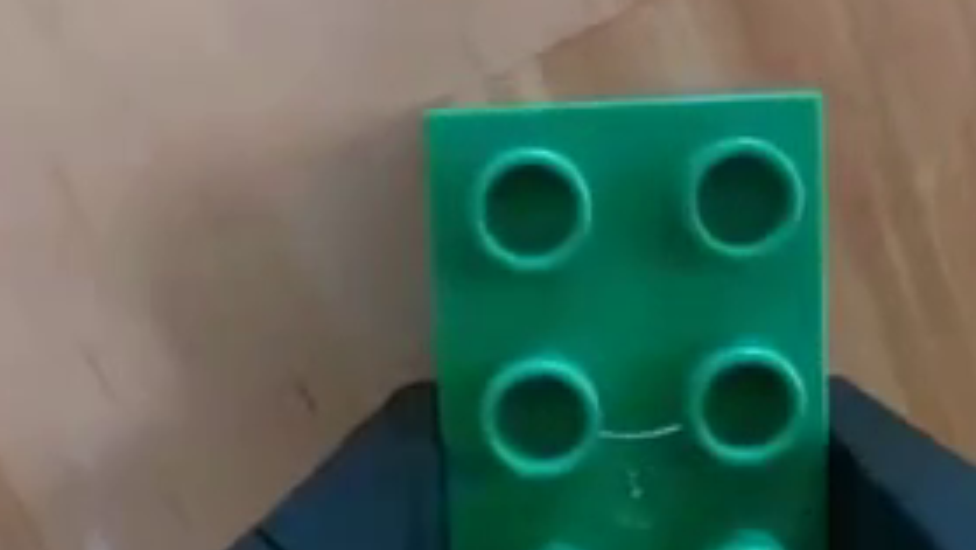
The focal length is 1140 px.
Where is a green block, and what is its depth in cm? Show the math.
Location: (631, 317)
Edge pixels: (448, 483), (822, 467)
Apparent size = sqrt((822 - 448)**2 + (483 - 467)**2) = 374 px
Physical size ~ 2.9 cm
Depth = focal length * physical size / apparent size = 1140 * 2.9 / 374 = 8.8 cm
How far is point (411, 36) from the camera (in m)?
0.100
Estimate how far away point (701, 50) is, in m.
0.101
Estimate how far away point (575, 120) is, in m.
0.088
